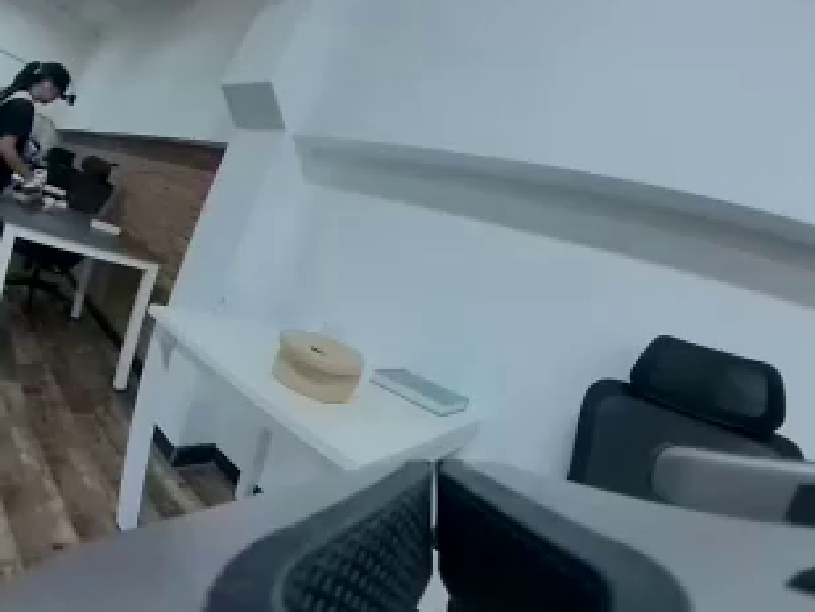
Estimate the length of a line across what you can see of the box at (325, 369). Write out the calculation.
Actual size ≈ 19.0 cm
Edges: (277, 353), (359, 381)
Size in pixels = √((359 - 277)² + (381 - 353)²) = 87 px
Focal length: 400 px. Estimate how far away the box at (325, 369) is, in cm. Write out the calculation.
Distance = focal length · actual size / size in pixels = 400 · 19.0 / 87 = 87.4 cm
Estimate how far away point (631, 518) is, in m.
0.069
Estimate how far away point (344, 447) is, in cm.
62.9
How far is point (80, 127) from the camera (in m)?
3.627
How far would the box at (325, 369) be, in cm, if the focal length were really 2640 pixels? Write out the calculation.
Distance = focal length · actual size / size in pixels = 2640 · 19.0 / 87 = 576.6 cm
